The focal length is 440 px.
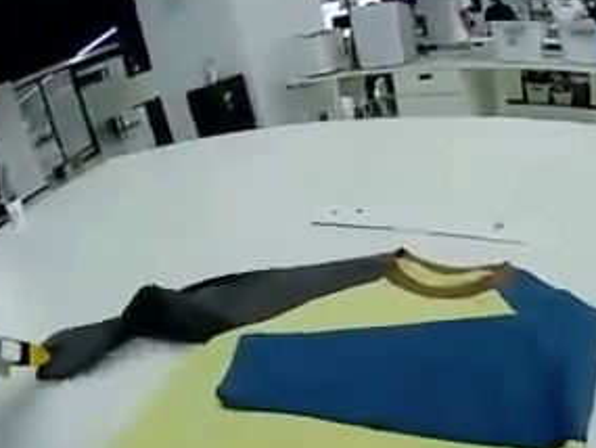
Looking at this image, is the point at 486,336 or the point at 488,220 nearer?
the point at 486,336

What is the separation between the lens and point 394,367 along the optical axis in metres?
0.321

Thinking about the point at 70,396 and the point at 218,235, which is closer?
the point at 70,396

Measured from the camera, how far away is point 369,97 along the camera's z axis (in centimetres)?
346.2

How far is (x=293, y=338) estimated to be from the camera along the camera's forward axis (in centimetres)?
38.5

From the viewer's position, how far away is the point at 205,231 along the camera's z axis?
27.33 inches

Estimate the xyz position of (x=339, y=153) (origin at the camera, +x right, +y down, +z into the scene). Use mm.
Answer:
(81, -143, 884)

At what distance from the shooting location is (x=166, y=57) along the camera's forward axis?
128.18 inches

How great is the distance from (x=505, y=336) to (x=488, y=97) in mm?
2668

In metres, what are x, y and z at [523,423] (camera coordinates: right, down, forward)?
(0.148, 0.127, 0.239)

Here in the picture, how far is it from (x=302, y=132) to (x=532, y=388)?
0.967m

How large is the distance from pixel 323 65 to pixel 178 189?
79.78 inches

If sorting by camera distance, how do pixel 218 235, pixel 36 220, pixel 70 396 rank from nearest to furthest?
1. pixel 70 396
2. pixel 218 235
3. pixel 36 220

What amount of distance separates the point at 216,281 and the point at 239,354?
155mm

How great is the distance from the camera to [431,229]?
512mm

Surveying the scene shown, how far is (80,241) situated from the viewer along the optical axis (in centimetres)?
88.1

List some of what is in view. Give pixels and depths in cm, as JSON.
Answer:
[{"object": "dark grey sleeve", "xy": [191, 310], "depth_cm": 43.7}, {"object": "brown collar", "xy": [446, 279], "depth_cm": 40.7}]

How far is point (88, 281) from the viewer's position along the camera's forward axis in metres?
0.670
